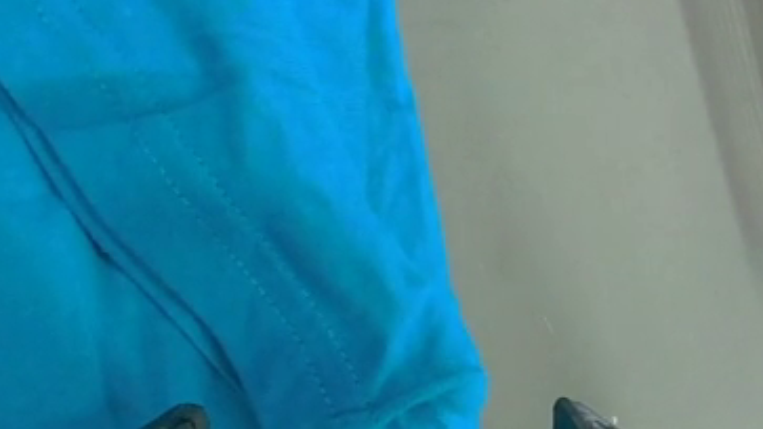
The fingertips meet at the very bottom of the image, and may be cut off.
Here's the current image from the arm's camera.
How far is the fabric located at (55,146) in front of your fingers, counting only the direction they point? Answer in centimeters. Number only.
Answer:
3.3
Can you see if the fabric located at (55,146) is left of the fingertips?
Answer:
Yep
